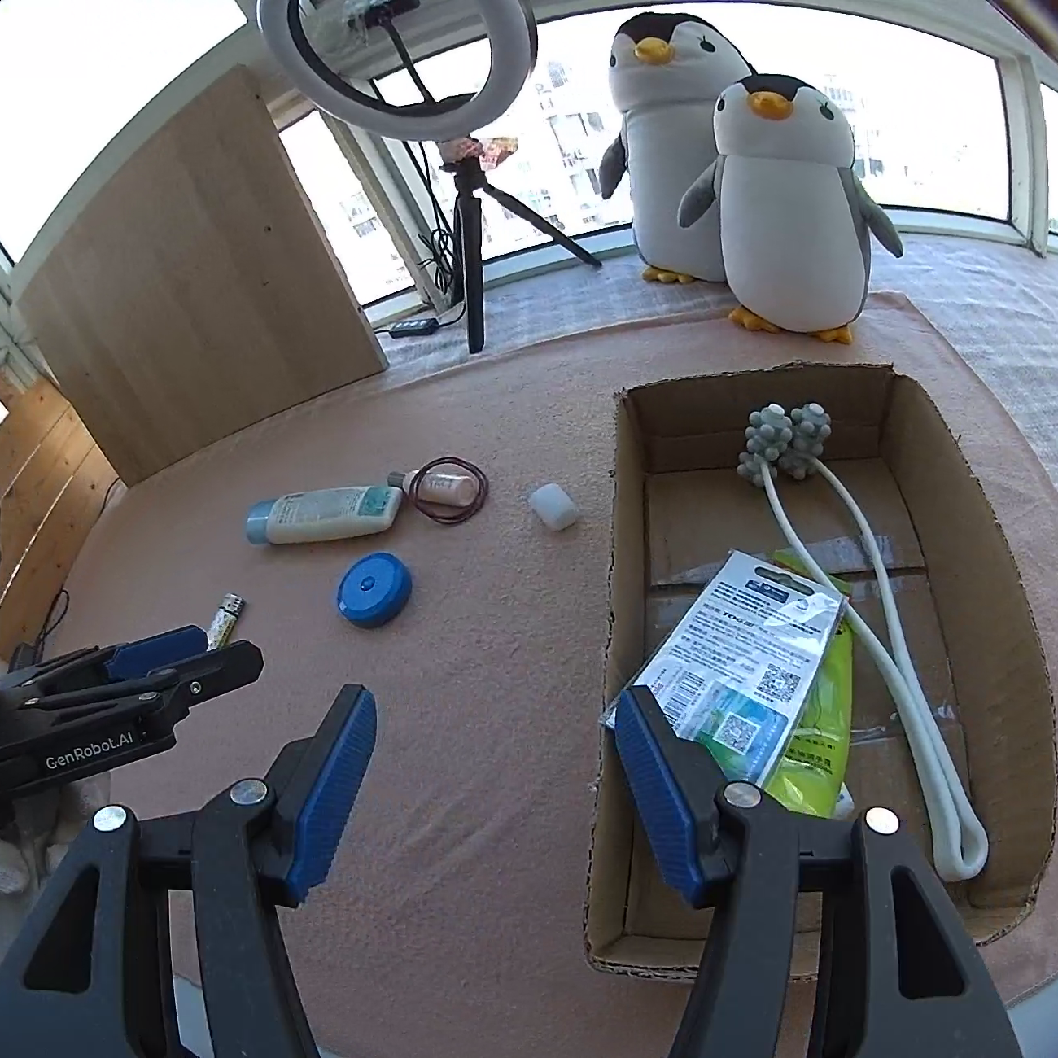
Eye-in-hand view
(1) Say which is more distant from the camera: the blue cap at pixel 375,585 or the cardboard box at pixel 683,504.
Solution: The blue cap sits farther back.
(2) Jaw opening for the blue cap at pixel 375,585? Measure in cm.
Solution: Probably around 5.0 cm.
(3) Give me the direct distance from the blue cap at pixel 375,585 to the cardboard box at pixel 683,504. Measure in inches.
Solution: I'd say 7.4 in.
